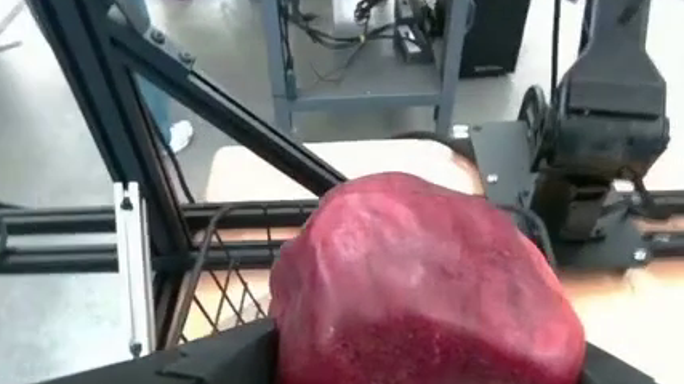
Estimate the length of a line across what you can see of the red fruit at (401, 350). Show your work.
Real size ≈ 4.8 cm
Edge pixels: (279, 348), (582, 354)
Apparent size = √((582 - 279)² + (354 - 348)²) = 303 px
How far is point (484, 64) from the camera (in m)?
2.066
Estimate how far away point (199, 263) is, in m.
0.360
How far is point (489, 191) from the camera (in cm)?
50.0
